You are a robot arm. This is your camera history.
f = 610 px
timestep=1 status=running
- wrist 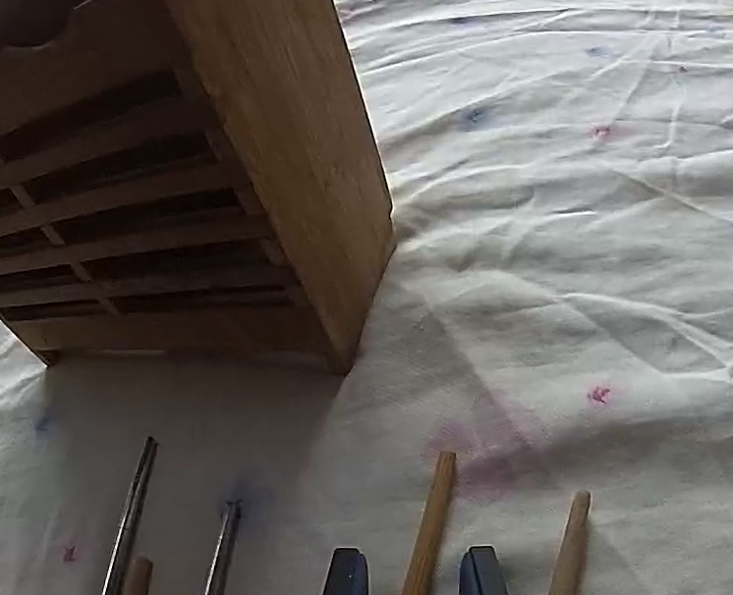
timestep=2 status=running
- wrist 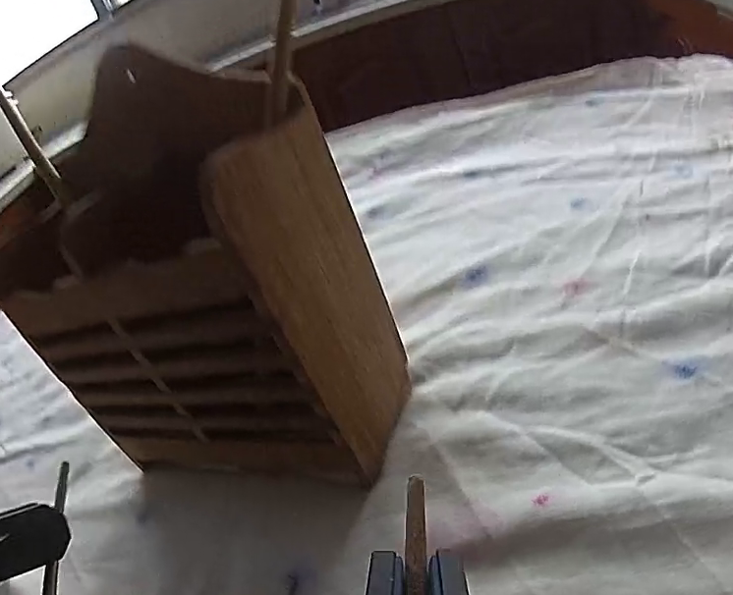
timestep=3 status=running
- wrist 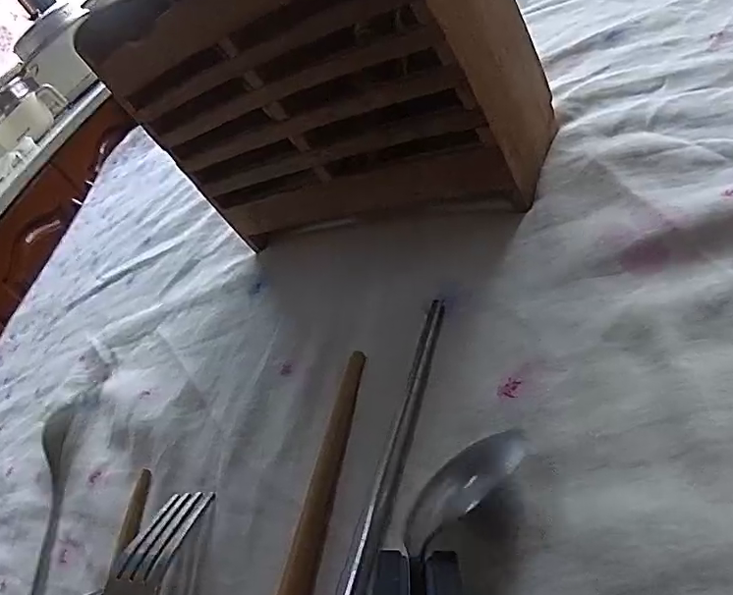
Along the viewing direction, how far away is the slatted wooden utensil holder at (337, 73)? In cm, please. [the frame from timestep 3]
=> 18.1 cm
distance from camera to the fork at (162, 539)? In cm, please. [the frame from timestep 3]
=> 17.0 cm
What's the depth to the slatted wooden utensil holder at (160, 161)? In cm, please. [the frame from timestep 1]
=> 12.3 cm
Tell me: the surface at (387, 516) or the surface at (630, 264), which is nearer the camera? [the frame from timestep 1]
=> The surface at (387, 516)
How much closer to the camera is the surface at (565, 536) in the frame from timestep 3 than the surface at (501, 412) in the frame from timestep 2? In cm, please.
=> 11.1 cm
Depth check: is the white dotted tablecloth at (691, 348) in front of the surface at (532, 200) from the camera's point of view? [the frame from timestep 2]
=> Yes
